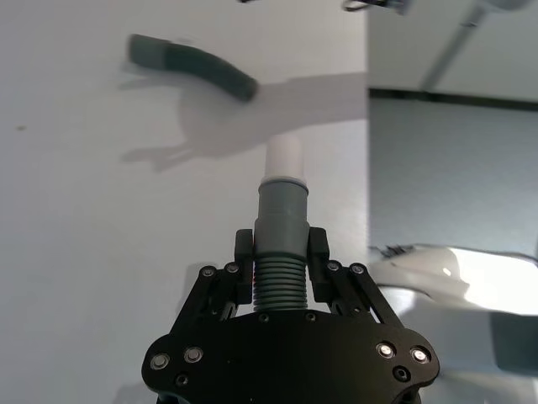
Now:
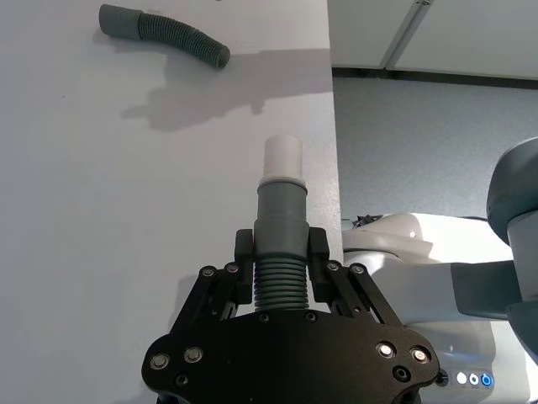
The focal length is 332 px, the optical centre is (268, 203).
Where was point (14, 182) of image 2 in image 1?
[25, 218]
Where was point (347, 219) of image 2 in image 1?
[375, 247]
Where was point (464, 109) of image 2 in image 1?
[511, 136]
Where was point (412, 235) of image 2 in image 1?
[447, 273]
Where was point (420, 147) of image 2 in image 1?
[460, 175]
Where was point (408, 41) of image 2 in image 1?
[451, 65]
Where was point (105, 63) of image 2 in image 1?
[130, 93]
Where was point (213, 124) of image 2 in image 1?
[234, 161]
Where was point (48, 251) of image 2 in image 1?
[49, 295]
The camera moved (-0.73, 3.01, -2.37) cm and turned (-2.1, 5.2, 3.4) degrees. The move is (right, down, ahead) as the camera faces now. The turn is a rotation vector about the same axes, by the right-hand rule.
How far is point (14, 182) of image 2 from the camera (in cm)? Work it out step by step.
Same point in image 1: (25, 218)
Lens distortion: small
Corrected for the turn = (25, 218) rotated by (2.1, -5.2, -3.4) degrees = (-23, 223)
Disparity in y = 223 - 182 = 41 px
Pixels from centre = 223 - 203 = 20 px
Depth = (focal length * move down - pixels from centre * move ahead) / disparity = (332 * 3.01 - 20 * (-2.37)) / 41 = (999.32 - (-47.4)) / 41 = 1046.72 / 41 = 25.5 cm
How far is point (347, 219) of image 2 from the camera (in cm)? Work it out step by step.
Same point in image 1: (375, 247)
Lens distortion: small
Corrected for the turn = (375, 247) rotated by (2.1, -5.2, -3.4) degrees = (344, 228)
Disparity in y = 228 - 219 = 9 px, too small to triangulate
Estimated depth: about 102.6 cm
